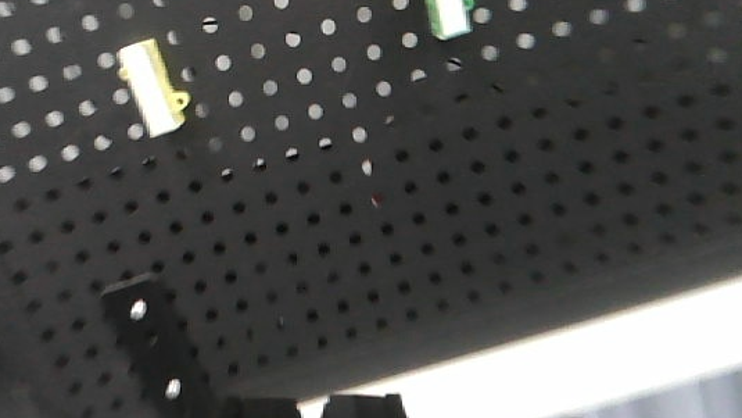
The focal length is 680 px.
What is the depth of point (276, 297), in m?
0.34
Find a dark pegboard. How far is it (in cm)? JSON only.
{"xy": [377, 197], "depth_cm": 32.1}
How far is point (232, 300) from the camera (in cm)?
33.6
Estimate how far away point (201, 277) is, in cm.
33.1
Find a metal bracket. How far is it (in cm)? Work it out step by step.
Position in the image: (143, 320)
Endpoints: (134, 369), (189, 343)
Size in pixels = sqrt((189 - 134)**2 + (369 - 343)**2) = 61 px
Actual size ~ 3.1 cm
Distance = focal length * actual size / size in pixels = 680 * 3.1 / 61 = 34.6 cm
